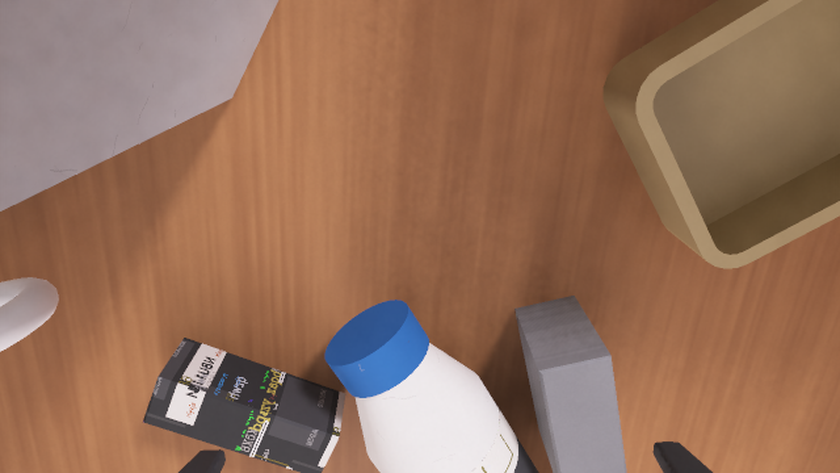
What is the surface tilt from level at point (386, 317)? 90°.
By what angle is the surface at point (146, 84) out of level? 90°.
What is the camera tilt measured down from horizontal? 69°.
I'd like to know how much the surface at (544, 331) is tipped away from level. 90°.
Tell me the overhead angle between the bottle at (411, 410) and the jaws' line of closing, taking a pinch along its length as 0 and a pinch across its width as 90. 62°.
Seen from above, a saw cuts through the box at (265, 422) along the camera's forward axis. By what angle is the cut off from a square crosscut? 24°.
